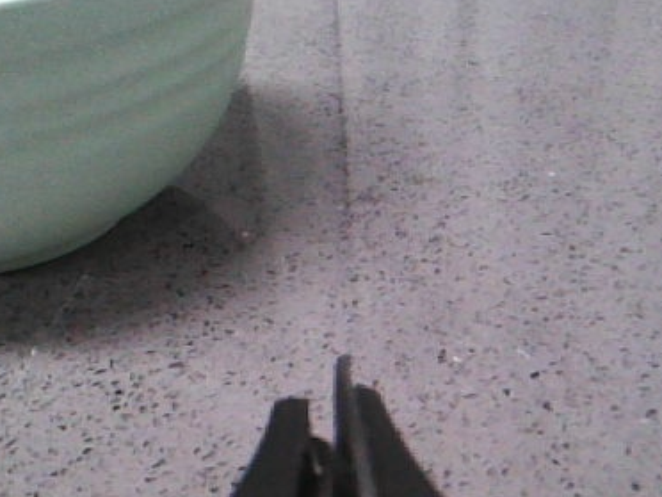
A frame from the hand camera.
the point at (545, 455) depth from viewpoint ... 20.2 cm.
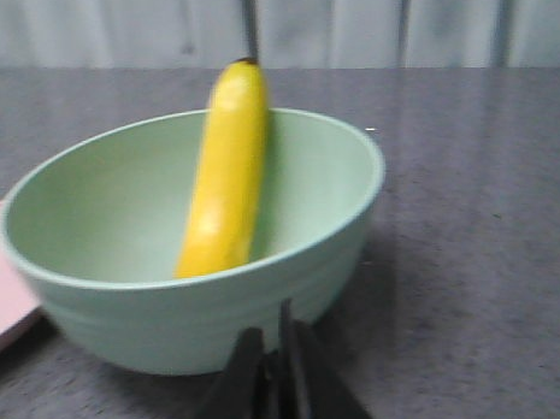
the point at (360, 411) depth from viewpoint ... 8.2 cm.
